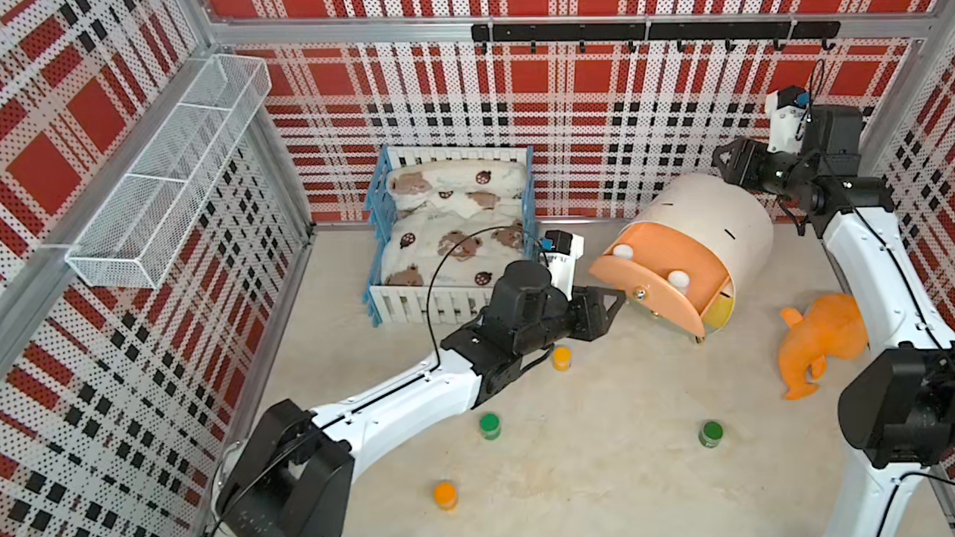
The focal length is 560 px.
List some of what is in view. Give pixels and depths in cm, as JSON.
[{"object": "green paint can", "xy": [490, 425], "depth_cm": 90.1}, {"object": "orange paint can", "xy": [444, 495], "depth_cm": 83.4}, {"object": "black hook rail", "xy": [629, 32], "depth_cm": 89.8}]
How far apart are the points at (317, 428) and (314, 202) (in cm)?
91.5
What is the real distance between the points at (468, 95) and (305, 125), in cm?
34.2
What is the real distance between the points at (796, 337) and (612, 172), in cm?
49.5
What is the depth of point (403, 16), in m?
0.919
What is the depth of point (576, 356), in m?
1.023
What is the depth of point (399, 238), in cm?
108.7
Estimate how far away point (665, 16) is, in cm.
91.9
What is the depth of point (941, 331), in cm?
52.3
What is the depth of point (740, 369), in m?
1.005
